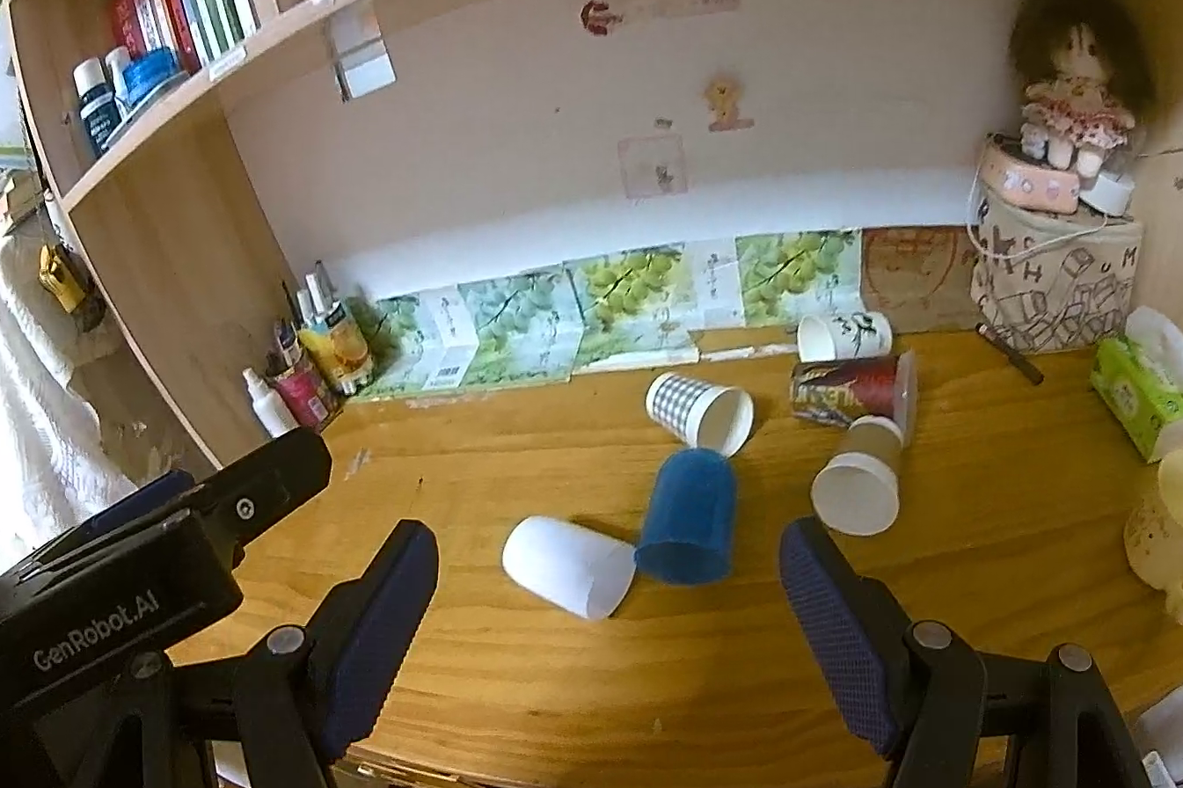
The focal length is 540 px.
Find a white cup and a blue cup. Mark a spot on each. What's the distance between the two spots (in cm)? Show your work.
White cup: at (575, 567), depth ≈ 36.8 cm
Blue cup: at (688, 531), depth ≈ 36.7 cm
Gap across the image ≈ 8.3 cm
Depth gap = 36.8 - 36.7 = 0.1 cm
Distance = sqrt(gap across the image^2 + depth gap^2) = sqrt(8.3^2 + 0.1^2) = 8.3 cm
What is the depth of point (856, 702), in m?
0.071
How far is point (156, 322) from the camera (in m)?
0.465
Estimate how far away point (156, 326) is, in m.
0.465
